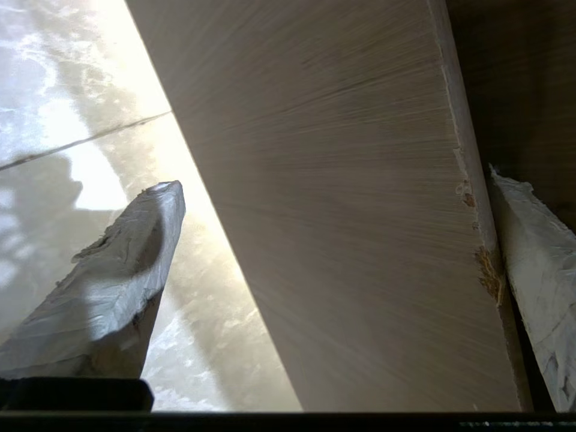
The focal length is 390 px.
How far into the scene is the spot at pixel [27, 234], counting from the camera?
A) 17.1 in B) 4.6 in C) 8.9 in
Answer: A)
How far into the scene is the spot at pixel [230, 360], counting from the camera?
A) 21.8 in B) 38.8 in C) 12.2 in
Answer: A)
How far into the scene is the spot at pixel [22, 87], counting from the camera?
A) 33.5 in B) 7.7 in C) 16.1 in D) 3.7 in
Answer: C)
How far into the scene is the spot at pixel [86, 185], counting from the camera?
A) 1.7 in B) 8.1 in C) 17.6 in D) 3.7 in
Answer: C)
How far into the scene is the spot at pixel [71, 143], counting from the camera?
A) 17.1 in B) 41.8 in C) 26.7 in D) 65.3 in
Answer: A)
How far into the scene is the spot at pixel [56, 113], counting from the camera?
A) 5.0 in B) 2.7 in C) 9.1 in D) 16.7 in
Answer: D)
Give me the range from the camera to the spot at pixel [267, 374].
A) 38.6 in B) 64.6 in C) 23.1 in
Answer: C)
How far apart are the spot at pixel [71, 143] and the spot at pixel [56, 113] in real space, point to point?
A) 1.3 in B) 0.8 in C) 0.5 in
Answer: A)
